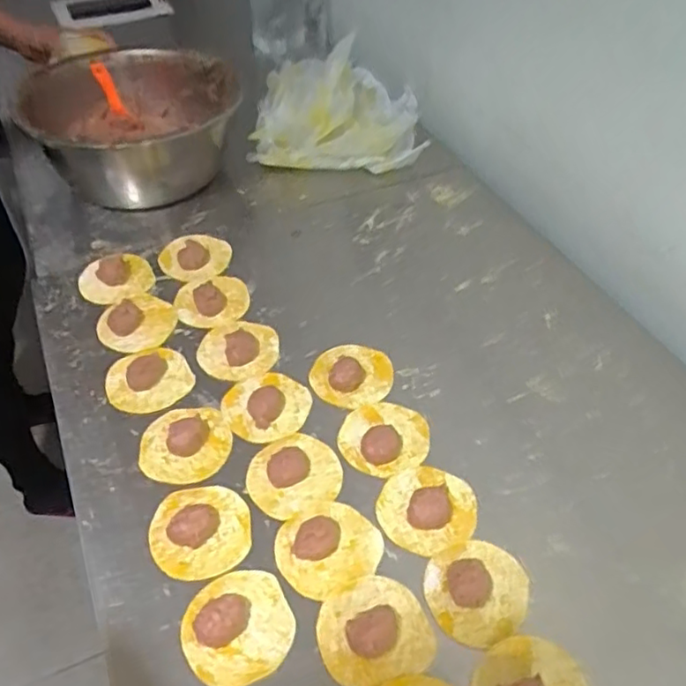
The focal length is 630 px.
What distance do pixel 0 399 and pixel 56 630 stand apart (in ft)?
1.49

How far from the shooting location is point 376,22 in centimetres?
81.2

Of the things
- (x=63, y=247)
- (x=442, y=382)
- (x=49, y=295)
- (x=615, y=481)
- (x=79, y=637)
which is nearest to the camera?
(x=615, y=481)

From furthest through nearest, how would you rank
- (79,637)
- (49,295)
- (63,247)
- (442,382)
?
(79,637)
(63,247)
(49,295)
(442,382)

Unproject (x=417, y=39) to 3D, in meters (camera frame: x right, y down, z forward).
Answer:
(0.103, -0.419, 0.873)

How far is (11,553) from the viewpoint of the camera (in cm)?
127.4

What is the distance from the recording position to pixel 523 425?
60.2 cm

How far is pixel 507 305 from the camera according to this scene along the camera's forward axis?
70.1cm

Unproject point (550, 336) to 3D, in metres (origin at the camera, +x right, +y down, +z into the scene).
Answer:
(0.220, -0.007, 0.672)

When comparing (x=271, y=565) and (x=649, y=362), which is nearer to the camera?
(x=271, y=565)

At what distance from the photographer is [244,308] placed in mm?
703

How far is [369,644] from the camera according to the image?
1.483 feet

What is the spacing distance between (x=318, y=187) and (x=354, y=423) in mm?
365

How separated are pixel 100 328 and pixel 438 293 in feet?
1.22

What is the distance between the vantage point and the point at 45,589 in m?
1.22

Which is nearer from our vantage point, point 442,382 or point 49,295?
point 442,382

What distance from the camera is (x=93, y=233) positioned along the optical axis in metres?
0.79

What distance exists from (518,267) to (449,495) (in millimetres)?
324

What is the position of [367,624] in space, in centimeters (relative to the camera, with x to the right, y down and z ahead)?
(1.7, 20.3, 45.6)

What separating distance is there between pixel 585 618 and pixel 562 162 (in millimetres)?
584

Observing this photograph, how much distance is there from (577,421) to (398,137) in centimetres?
46.1

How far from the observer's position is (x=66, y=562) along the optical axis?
1.25 m

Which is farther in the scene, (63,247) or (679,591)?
(63,247)
